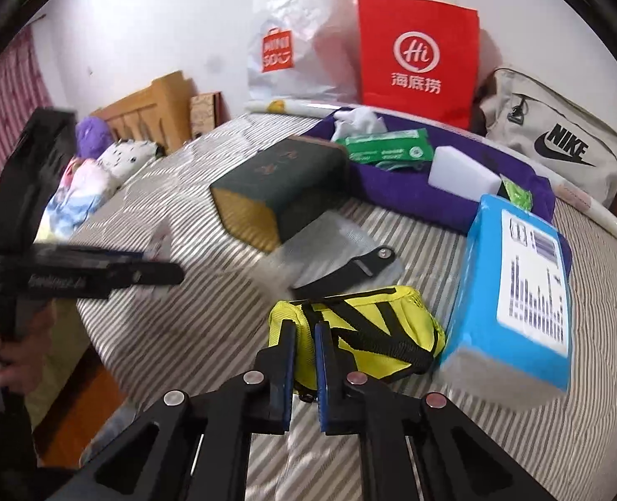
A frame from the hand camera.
Comparing how far the spot at pixel (375,56) and the spot at pixel (486,250) are from the camera, the nearer is the spot at pixel (486,250).
Comparing the spot at pixel (262,213) and the spot at pixel (265,410), the smaller distance from the camera belongs to the spot at pixel (265,410).
Seen from the camera, of the spot at pixel (244,85) and the spot at pixel (138,156) the further one is the spot at pixel (138,156).
From the spot at pixel (138,156) to the spot at pixel (244,85) it is 26.4in.
The distance between the camera and the spot at pixel (496,336) comes out to 3.9in.
The direct distance between the spot at pixel (265,410) and the spot at pixel (486,250) works out to 6.2in.
